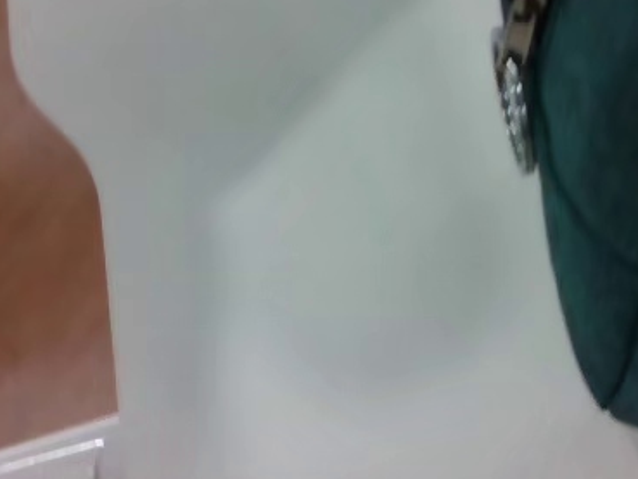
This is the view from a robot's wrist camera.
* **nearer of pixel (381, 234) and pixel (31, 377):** pixel (381, 234)
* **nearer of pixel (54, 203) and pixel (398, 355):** pixel (398, 355)
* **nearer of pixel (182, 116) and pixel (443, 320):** pixel (443, 320)
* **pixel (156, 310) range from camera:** 0.302 meters
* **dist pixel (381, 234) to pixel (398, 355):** 0.034 meters
